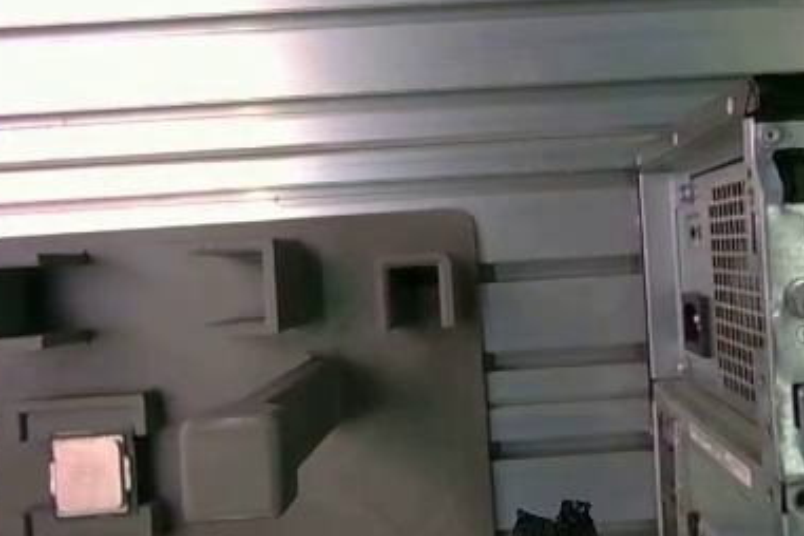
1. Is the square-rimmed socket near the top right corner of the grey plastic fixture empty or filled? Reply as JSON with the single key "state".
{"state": "empty"}
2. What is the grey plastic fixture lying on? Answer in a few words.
a ribbed metal surface
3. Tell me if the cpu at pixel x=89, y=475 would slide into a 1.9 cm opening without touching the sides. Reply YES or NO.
NO
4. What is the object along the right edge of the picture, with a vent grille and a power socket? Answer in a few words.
a desktop computer case
